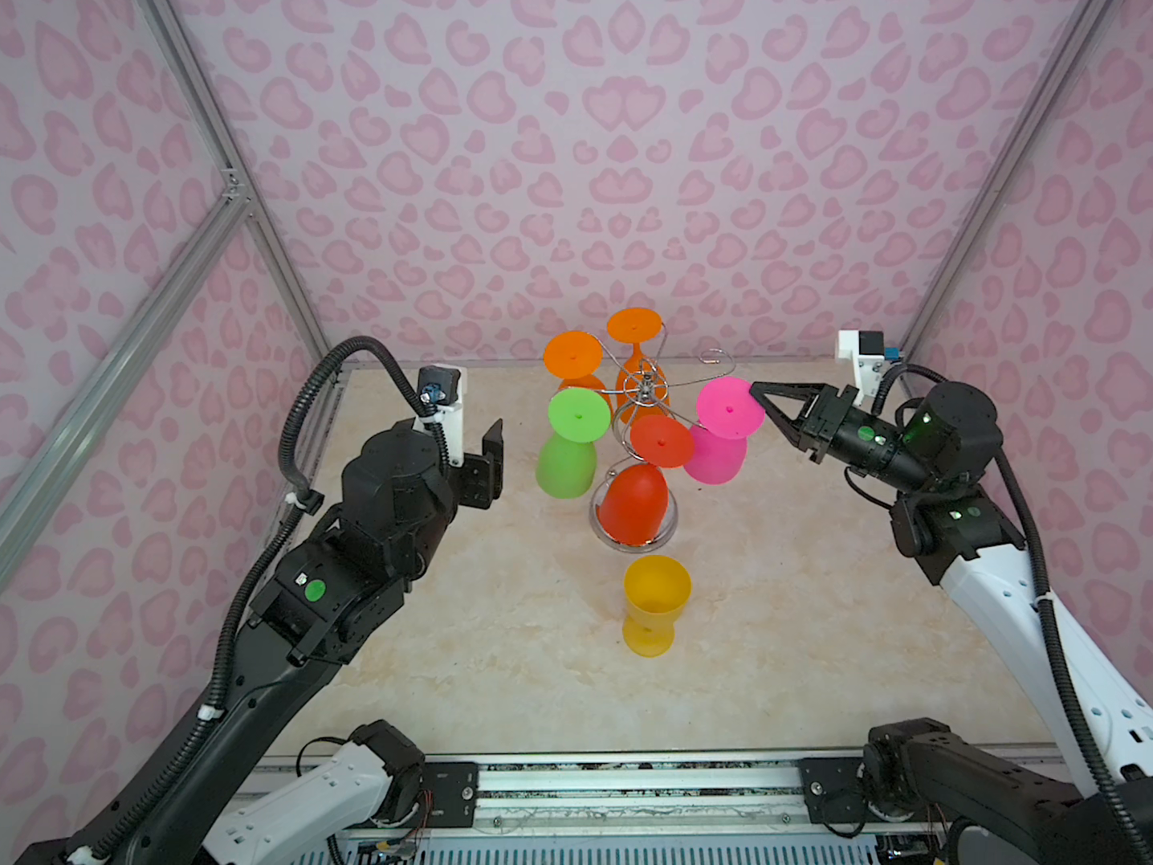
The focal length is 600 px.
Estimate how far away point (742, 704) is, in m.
0.820
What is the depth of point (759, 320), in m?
1.192
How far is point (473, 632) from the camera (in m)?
0.886
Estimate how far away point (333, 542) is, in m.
0.486
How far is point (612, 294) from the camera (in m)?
1.144
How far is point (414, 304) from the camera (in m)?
1.152
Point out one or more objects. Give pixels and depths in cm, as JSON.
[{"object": "yellow plastic wine glass", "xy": [658, 587], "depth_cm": 76.8}, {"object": "green plastic wine glass", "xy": [578, 417], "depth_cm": 71.2}]
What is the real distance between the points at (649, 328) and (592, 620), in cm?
43.8
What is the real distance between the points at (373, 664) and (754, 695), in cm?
53.7
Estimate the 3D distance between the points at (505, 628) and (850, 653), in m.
0.501
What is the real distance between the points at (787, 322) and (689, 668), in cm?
69.3
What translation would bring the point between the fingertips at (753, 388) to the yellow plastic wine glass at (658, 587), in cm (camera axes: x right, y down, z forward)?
-9.5, 25.0, 9.5
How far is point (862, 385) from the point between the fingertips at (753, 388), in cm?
11.1
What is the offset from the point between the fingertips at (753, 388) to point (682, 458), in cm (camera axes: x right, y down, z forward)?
-8.1, 7.7, -1.1
